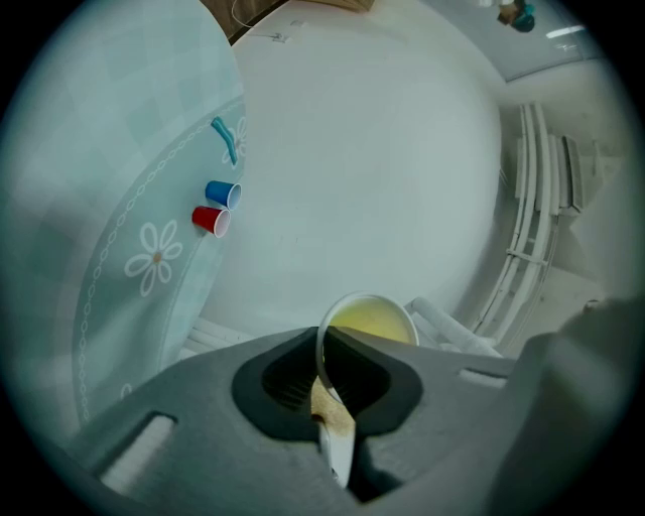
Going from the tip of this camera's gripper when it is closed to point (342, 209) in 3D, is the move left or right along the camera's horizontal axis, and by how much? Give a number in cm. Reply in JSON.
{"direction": "right", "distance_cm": 9.6}

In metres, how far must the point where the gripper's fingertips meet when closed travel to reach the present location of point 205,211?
0.388

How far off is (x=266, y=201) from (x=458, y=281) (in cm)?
164.8

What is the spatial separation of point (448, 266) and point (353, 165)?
1.085 m

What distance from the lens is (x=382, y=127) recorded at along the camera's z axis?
70.6 centimetres

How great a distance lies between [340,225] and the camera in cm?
81.0

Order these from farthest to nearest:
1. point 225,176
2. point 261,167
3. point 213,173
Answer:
point 261,167
point 225,176
point 213,173

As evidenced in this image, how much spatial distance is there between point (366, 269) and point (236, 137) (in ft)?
2.882

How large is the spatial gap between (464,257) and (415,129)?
1.105m

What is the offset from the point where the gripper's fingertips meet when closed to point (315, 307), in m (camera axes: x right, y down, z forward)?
(-0.050, 0.284, 0.807)

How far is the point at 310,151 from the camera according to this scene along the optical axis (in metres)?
0.689

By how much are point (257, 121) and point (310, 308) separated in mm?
1106

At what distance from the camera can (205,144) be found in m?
0.241

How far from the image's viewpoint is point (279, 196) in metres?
0.722

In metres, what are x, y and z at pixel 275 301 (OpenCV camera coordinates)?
(-0.281, 0.286, 0.863)

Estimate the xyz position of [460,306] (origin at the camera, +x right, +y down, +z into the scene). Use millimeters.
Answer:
(1418, 548, 1206)

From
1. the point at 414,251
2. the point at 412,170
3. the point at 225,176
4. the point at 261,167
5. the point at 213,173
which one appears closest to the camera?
the point at 213,173

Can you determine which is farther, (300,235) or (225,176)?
(300,235)

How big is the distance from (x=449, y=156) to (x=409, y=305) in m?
1.182

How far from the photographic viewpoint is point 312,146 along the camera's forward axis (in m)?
0.684

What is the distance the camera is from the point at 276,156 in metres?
0.669

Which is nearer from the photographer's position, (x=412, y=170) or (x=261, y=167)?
(x=261, y=167)

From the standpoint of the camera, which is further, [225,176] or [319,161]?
[319,161]

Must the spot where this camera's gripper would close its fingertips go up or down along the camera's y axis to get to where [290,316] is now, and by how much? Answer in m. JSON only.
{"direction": "down", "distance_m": 0.344}

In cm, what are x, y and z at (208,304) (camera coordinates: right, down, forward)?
(-71.8, 32.0, 79.5)

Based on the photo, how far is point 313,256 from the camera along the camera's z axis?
2.726ft

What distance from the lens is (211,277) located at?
1.701ft
